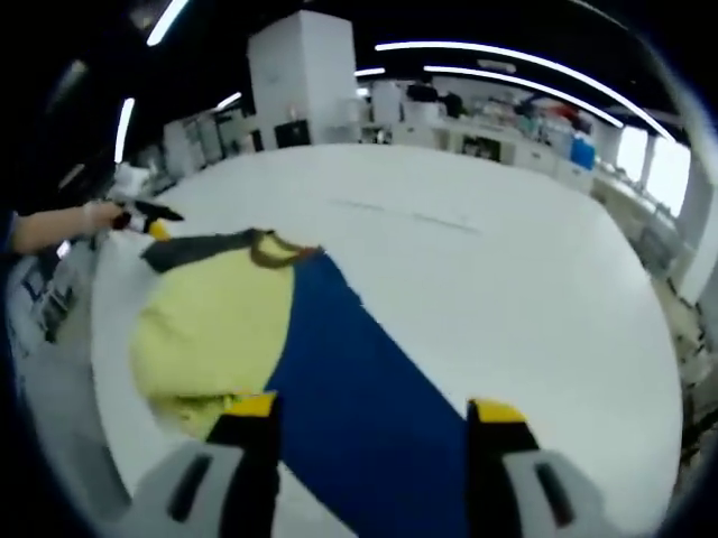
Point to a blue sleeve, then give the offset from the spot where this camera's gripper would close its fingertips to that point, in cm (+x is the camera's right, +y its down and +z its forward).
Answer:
[359,392], offset (-1.9, 2.6, 4.6)

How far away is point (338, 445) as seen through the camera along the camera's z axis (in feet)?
0.47

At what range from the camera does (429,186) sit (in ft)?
1.60

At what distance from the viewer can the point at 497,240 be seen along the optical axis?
0.32m

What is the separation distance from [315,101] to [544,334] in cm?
294.5

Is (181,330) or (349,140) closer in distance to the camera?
(181,330)

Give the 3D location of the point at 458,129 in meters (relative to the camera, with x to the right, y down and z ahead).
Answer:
(0.869, -1.573, 1.796)

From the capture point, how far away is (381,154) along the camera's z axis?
0.76 meters

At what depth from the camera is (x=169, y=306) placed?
250 millimetres

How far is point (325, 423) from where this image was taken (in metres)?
0.16

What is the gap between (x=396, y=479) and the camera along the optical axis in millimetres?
122

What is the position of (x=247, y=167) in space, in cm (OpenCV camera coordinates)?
(-57.4, -57.6, 89.1)

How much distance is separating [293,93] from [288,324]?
115.67 inches

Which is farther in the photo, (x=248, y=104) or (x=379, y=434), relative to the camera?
(x=248, y=104)

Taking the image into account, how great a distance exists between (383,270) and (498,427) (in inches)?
8.94

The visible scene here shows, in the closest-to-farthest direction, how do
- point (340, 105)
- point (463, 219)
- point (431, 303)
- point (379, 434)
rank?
point (379, 434) < point (431, 303) < point (463, 219) < point (340, 105)

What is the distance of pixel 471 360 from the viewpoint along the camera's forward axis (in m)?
0.19

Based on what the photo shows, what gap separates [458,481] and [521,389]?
0.10m
